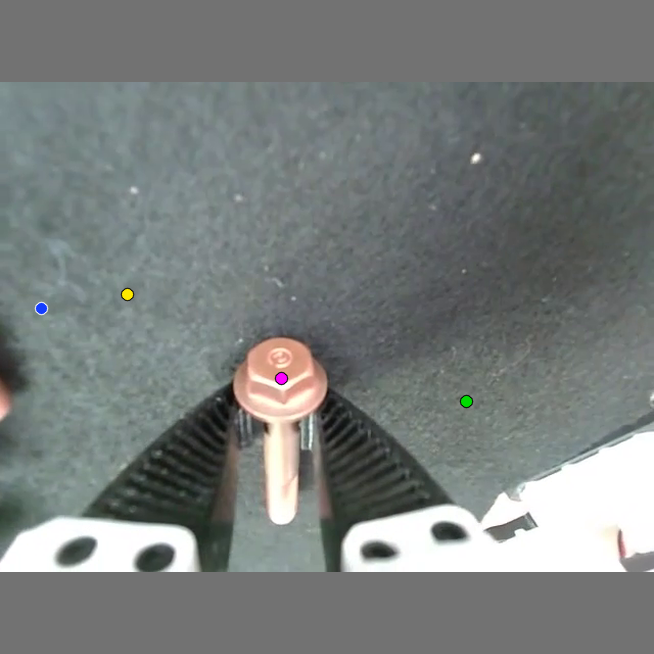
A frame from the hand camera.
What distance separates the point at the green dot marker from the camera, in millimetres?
160 mm.

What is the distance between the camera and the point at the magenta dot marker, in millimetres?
108 mm.

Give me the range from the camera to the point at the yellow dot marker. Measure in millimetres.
109 mm.

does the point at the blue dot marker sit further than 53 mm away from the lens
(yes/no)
Yes.

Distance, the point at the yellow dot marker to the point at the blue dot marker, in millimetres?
19 mm.

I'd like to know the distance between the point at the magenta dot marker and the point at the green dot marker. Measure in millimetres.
81 mm.

